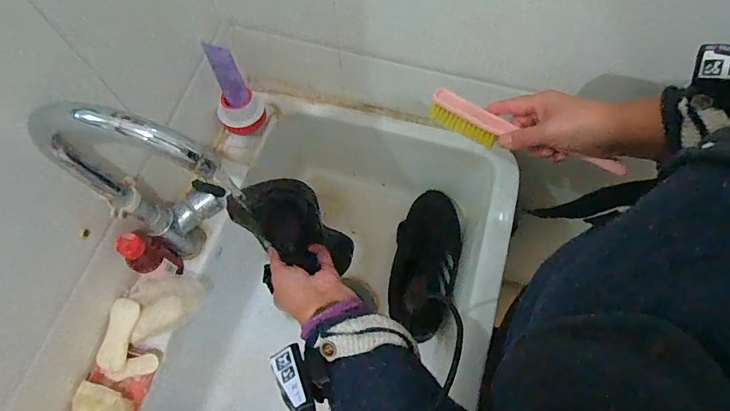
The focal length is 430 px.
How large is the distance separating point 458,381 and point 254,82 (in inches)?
22.47

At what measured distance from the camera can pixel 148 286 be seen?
0.558m

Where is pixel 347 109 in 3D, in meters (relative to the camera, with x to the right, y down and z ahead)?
(-0.029, -0.158, 0.711)

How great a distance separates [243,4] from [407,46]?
0.738 ft

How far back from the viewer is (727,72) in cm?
35.5

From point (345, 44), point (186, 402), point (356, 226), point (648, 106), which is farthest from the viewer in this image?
point (356, 226)

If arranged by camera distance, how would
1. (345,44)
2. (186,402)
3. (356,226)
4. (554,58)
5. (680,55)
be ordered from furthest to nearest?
(356,226)
(186,402)
(345,44)
(554,58)
(680,55)

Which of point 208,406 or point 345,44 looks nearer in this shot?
point 345,44

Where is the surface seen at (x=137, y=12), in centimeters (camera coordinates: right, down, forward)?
(-29.9, -25.3, 56.7)

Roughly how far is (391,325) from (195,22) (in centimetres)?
48.3

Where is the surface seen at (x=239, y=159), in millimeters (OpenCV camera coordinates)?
(-200, -73, 687)

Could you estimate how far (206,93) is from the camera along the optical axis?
0.662 m

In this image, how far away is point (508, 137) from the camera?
0.488m

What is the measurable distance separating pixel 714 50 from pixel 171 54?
0.629 m

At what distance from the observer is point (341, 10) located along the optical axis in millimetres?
548

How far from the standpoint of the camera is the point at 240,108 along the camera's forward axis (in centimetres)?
65.1

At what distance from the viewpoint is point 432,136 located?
682 mm

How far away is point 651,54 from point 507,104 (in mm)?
160

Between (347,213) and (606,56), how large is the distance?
47.8 centimetres

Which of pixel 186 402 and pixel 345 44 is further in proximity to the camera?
pixel 186 402

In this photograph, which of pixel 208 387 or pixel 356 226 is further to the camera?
pixel 356 226

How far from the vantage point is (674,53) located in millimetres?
468

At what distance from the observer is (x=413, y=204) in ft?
2.536
